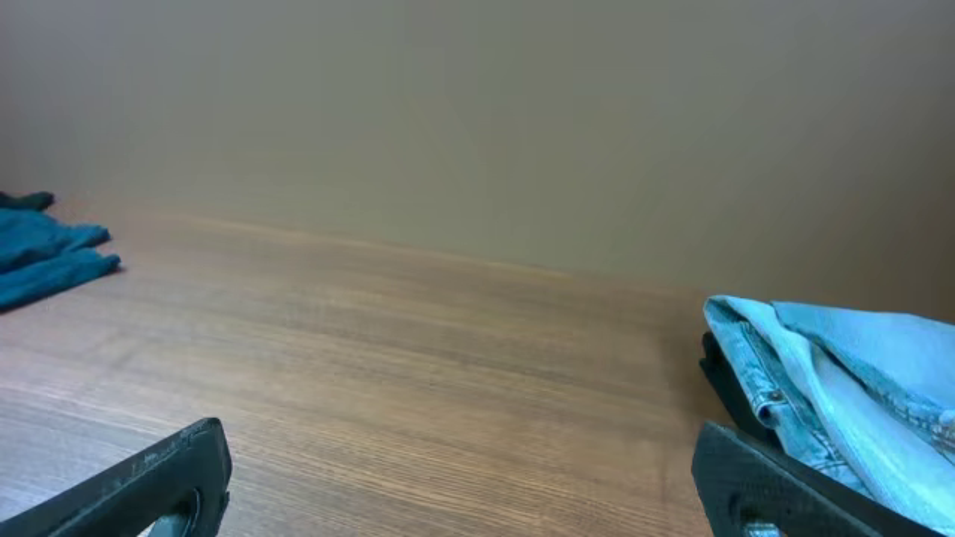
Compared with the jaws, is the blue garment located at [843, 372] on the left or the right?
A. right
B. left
A.
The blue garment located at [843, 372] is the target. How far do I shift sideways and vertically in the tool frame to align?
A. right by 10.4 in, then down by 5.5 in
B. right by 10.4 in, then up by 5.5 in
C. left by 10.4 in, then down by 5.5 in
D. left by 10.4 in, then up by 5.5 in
A.
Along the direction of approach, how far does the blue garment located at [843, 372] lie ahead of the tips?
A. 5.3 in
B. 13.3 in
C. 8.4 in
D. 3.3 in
C.
